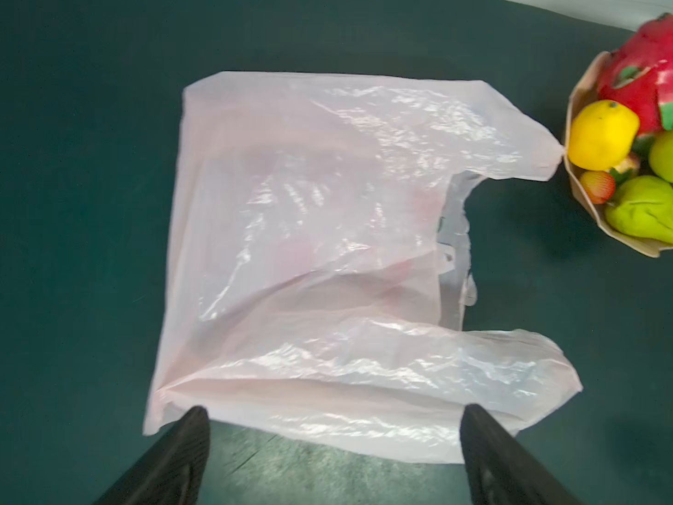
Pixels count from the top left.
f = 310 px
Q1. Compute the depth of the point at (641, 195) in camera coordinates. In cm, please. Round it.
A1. 36 cm

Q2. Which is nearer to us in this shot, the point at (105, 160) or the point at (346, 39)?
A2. The point at (105, 160)

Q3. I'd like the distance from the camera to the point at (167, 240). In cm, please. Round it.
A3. 33 cm

